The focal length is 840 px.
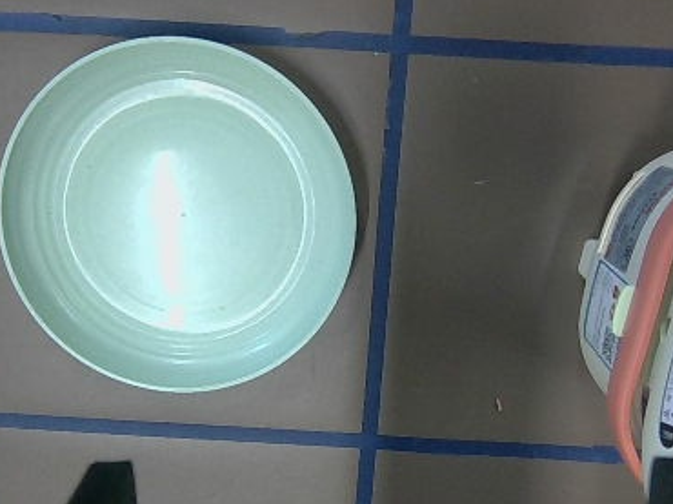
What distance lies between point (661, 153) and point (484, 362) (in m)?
0.157

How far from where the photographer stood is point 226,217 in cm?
48.8

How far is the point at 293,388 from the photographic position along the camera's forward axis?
507mm

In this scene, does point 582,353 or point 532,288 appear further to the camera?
point 532,288

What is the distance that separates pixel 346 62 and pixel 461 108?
7.0 centimetres

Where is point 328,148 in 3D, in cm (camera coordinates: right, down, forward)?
(-0.5, -5.9, 47.8)

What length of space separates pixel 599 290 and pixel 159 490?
0.288m

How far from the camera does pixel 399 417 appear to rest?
1.668 feet

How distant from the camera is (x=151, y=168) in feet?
1.586

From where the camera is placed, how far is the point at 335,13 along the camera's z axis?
1.553ft

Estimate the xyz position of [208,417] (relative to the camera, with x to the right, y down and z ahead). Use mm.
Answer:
(-78, 101, 510)

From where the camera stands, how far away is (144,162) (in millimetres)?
483

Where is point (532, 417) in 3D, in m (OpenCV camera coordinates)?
(0.118, 0.100, 0.507)

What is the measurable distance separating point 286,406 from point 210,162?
15.3 centimetres

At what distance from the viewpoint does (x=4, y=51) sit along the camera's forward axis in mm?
478

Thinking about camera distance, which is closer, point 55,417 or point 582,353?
point 582,353

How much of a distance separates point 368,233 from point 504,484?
177 millimetres

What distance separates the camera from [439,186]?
0.487 metres

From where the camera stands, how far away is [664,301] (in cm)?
34.4

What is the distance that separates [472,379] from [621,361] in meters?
0.161

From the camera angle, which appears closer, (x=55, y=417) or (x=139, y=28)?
(x=139, y=28)
